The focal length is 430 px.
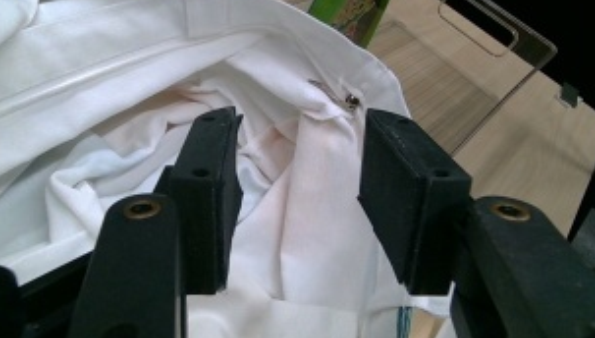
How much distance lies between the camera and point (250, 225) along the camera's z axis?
25.5 centimetres

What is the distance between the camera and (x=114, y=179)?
23.7cm

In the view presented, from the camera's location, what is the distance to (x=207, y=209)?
80 mm

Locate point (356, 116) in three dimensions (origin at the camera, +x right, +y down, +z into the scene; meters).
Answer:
(0.035, -0.032, 0.259)

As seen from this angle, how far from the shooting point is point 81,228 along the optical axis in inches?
8.38

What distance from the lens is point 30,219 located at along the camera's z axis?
0.724 ft

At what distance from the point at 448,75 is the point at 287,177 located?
286 mm

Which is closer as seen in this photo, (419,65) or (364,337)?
(364,337)

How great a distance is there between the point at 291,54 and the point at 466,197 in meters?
0.203

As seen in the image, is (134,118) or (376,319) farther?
(134,118)

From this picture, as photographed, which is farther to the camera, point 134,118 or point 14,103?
point 134,118

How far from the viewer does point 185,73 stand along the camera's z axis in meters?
0.250

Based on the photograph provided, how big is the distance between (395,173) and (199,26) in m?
0.190

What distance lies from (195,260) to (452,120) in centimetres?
38.4

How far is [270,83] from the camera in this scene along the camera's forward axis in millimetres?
260

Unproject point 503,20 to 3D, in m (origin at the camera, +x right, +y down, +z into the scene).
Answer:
(0.205, -0.148, 0.428)

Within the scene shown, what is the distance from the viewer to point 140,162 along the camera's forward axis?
0.816 ft

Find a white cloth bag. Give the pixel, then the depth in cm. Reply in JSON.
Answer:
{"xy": [54, 116], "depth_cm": 20.9}
